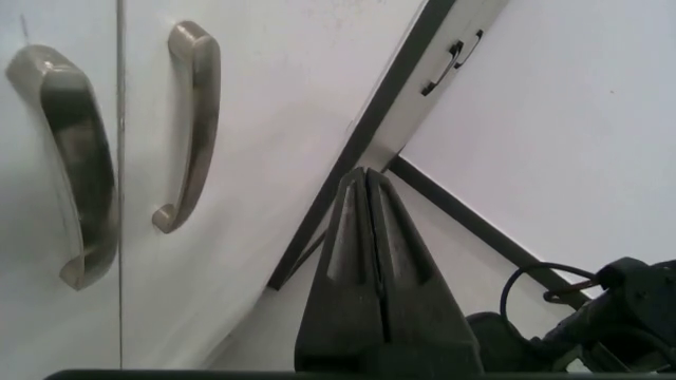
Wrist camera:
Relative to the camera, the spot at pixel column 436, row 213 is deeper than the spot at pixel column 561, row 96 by 0.278 meters.
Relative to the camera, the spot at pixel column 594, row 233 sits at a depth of 0.962 meters.
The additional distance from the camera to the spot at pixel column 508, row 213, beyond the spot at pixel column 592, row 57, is 0.265 meters.
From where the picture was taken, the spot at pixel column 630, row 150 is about 0.834 meters away.
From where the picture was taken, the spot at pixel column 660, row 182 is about 0.836 meters away.
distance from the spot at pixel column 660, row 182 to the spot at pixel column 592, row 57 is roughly 0.357 meters
